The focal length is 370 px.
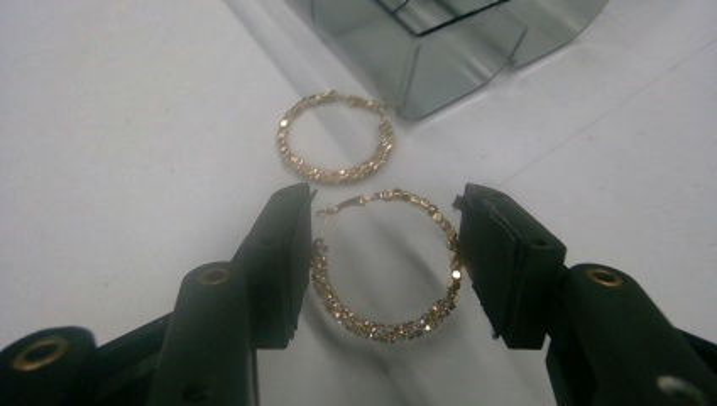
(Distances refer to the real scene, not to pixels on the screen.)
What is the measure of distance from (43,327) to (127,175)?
0.053 metres

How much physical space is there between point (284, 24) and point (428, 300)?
0.461 feet

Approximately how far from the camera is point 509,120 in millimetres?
152

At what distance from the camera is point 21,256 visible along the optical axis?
0.114 meters

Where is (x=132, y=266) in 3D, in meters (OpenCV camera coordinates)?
(-0.070, 0.020, 0.114)

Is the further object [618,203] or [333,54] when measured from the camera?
[333,54]

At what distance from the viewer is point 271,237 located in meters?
0.075

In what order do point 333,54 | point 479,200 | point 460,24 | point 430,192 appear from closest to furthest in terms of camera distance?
point 479,200 → point 460,24 → point 430,192 → point 333,54

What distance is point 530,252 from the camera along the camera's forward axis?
7.0 centimetres

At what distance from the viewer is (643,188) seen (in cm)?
14.0

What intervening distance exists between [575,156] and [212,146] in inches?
5.57

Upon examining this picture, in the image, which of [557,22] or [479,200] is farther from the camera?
[557,22]

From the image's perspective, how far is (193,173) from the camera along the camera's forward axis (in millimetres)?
131

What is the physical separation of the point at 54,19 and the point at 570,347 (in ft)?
0.752

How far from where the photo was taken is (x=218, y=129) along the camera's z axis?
0.141m

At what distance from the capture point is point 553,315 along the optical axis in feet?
0.230

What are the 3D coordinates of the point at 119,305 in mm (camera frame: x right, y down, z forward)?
(-71, 30, 108)
